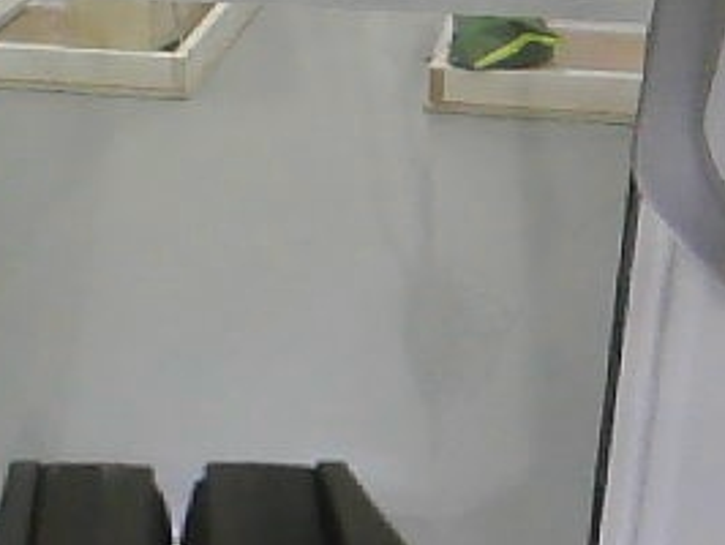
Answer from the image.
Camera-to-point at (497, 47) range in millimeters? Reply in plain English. Depth: 521 mm.
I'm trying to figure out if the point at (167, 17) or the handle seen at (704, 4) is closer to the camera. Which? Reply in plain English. I'd say the handle seen at (704, 4).
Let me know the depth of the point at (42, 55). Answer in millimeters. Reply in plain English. Maybe 542 mm.
